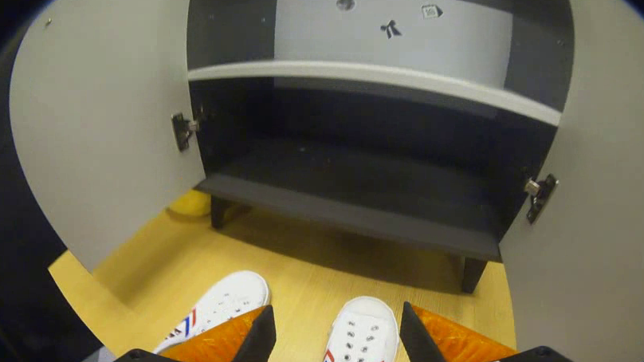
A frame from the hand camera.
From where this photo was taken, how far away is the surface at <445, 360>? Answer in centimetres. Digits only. 7
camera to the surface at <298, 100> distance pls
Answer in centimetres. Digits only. 54
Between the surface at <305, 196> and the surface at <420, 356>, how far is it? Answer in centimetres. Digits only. 28
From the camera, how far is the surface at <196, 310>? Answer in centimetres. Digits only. 24
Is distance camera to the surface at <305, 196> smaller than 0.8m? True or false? True
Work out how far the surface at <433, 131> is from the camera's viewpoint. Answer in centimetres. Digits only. 47
